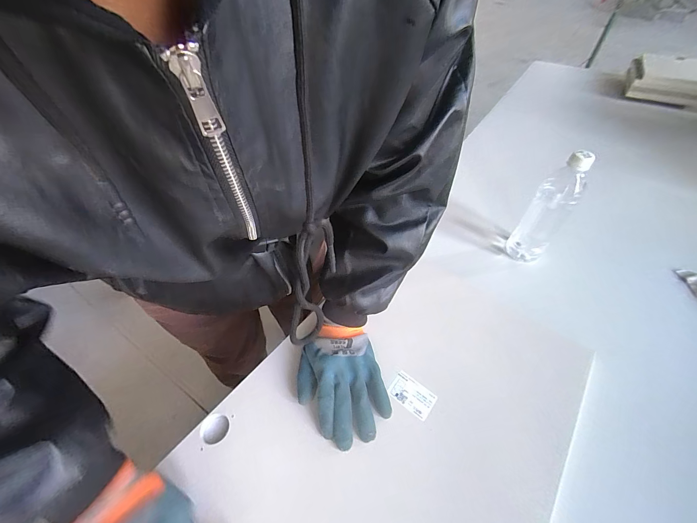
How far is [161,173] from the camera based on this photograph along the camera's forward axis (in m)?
0.159

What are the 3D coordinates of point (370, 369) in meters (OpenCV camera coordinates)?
(0.031, 0.152, 0.418)

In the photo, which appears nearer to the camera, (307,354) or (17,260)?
(17,260)

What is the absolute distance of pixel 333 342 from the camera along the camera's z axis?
0.423 metres

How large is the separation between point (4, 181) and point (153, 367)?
1413 millimetres

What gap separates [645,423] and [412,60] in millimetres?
971

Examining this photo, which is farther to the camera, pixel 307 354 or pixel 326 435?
pixel 307 354

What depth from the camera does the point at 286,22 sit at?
15.7cm

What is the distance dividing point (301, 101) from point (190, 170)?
68 mm

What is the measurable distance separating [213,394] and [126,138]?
1340 mm

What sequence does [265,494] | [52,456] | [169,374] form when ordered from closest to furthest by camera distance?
[52,456] < [265,494] < [169,374]

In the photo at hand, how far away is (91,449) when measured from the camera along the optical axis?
27.8cm

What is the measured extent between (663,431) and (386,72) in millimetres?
974

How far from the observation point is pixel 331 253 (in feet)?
0.812

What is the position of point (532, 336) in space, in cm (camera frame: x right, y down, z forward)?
(29.6, 12.1, 47.9)

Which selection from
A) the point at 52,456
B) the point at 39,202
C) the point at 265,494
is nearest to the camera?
the point at 39,202

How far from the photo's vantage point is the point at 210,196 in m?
0.171

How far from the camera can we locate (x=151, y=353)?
131.4cm

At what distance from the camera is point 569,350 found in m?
0.451

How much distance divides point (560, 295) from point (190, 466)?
1.258 meters

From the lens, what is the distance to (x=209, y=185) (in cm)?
16.5

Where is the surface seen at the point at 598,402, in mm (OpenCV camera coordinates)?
(674, 379, 802)
